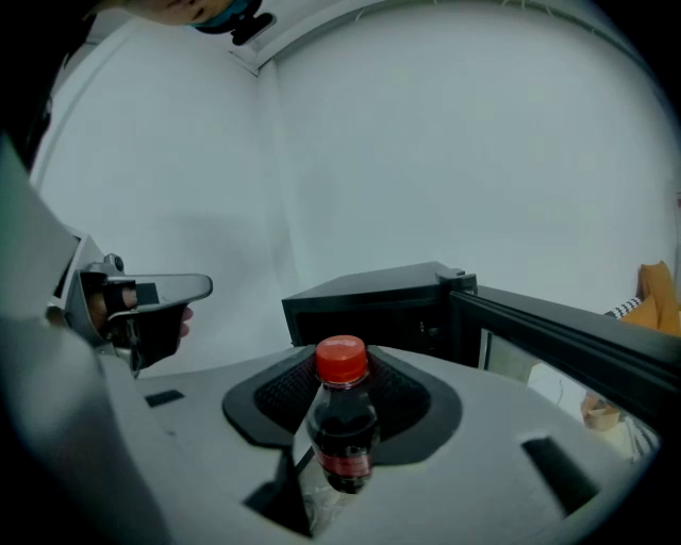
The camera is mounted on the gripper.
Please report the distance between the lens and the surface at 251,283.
Roughly 64.2 centimetres.
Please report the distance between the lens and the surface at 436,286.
Roughly 22.8 centimetres.
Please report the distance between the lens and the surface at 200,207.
Roughly 47.5 centimetres.
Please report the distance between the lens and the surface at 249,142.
Roughly 68.8 centimetres.
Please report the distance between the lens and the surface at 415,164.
Roughly 50.1 centimetres.
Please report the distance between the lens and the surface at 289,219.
Roughly 72.2 centimetres.
